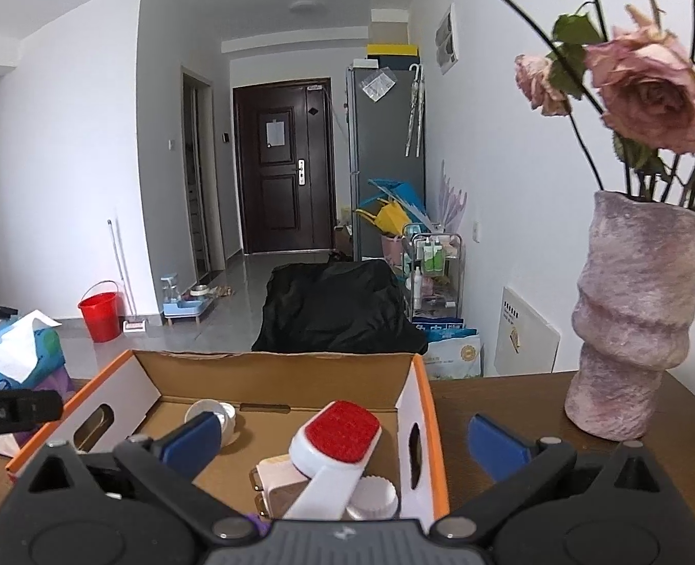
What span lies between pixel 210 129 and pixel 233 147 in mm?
703

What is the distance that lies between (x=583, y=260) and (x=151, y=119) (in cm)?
289.3

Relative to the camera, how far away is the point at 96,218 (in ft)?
7.775

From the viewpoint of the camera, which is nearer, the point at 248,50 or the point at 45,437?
the point at 45,437

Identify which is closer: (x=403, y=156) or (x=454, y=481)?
(x=454, y=481)

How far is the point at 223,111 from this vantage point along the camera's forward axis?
397.5cm

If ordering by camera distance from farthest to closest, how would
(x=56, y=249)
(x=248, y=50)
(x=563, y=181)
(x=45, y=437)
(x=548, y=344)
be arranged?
(x=248, y=50) > (x=56, y=249) > (x=548, y=344) > (x=563, y=181) > (x=45, y=437)

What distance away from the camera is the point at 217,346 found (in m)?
2.281

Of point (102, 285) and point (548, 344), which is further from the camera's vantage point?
point (102, 285)

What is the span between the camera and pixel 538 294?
1066 mm

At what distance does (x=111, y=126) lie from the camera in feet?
7.188

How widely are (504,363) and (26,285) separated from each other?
3633 mm

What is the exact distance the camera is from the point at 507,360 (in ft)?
4.131

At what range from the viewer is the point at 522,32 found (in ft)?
3.125

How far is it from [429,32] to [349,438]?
2.721 meters

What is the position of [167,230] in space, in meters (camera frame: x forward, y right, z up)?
(2.824, -1.441, 0.444)

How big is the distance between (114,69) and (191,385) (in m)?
2.799

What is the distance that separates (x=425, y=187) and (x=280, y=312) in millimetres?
1842

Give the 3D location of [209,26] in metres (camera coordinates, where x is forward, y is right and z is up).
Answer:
(3.252, -1.459, 2.822)

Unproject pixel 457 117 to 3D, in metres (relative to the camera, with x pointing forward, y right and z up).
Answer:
(1.840, 0.577, 0.891)

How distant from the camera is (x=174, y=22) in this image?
253.1cm

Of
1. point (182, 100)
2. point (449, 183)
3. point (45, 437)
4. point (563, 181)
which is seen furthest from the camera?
point (182, 100)

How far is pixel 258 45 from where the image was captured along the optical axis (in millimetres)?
3787
